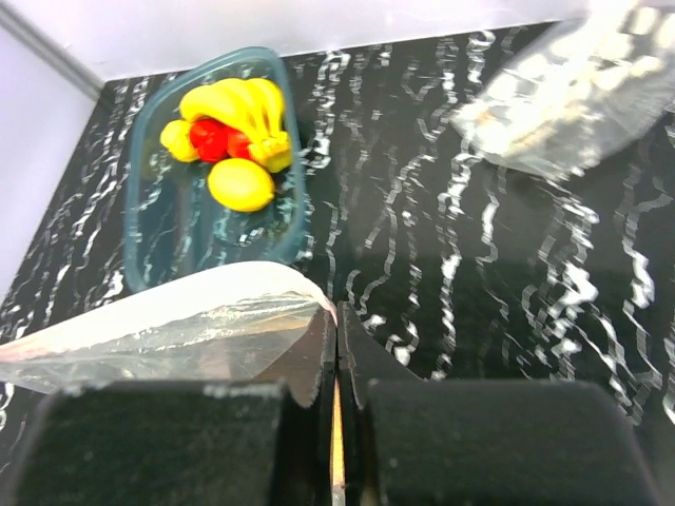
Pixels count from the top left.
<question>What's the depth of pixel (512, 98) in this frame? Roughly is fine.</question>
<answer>The depth is 19 inches.</answer>
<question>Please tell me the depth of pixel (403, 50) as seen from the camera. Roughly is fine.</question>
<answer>Roughly 23 inches.</answer>
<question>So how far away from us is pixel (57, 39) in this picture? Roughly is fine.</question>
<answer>It's 30 inches away.</answer>
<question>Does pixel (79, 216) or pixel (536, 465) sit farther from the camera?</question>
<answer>Pixel (79, 216), by depth.</answer>
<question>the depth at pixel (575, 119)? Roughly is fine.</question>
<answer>Depth: 17 inches.</answer>
